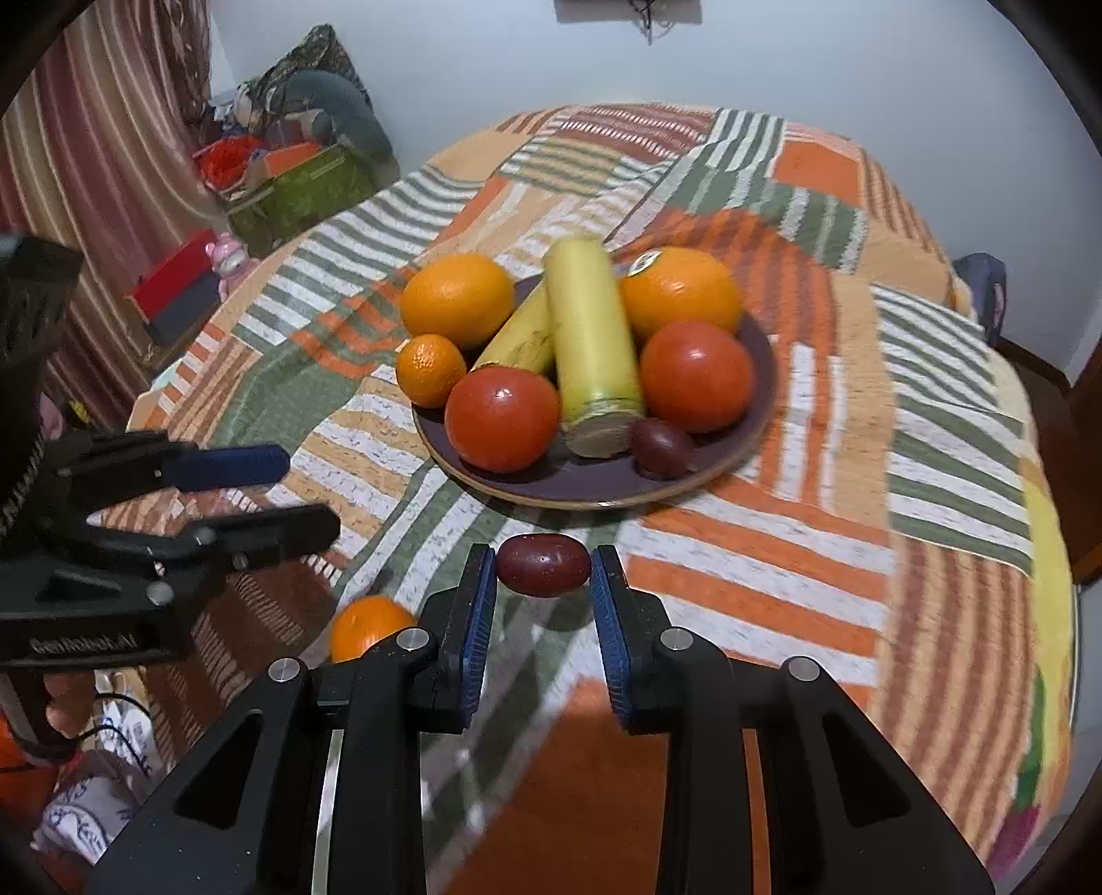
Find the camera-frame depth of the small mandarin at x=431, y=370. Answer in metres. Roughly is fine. 0.19 metres
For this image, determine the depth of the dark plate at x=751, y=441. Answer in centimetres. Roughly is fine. 16 centimetres
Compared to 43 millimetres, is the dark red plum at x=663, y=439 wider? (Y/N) N
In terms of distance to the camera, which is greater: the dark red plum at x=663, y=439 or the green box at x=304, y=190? the green box
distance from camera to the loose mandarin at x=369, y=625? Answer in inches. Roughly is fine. 5 inches
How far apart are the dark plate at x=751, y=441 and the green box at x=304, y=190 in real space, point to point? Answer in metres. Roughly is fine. 1.55 metres
